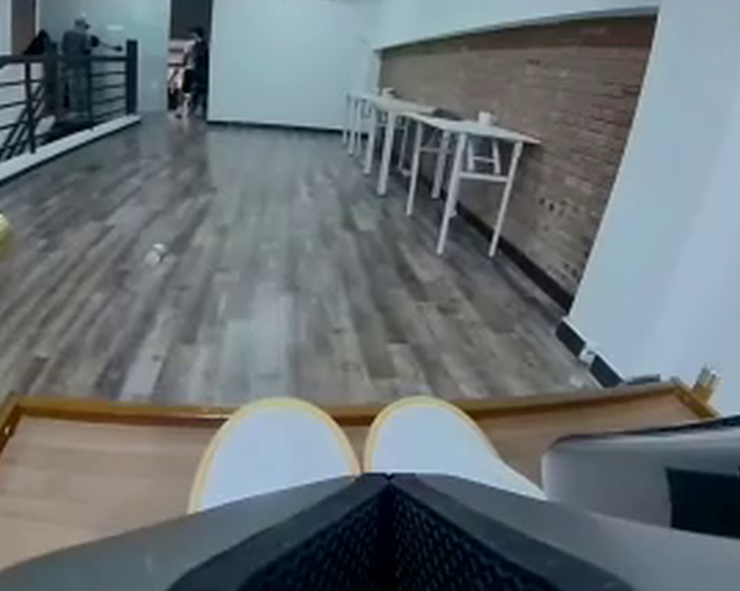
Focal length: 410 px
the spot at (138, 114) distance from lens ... 4.801 metres
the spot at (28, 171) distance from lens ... 2.967 metres
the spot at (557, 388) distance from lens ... 1.435 metres
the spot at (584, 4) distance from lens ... 1.568 metres
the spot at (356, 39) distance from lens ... 4.778 metres
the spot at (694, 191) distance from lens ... 1.075 metres
